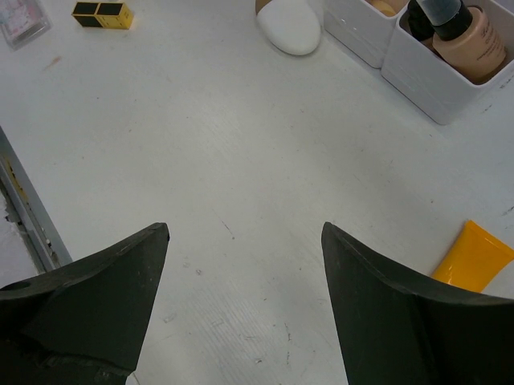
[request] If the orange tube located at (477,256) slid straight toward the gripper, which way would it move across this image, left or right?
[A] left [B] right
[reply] [A] left
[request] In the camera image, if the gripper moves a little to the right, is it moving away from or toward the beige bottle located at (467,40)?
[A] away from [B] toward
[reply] [B] toward
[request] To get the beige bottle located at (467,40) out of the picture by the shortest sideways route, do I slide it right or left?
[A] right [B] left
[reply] [A] right
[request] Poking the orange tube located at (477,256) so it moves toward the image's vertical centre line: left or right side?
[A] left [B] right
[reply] [B] right
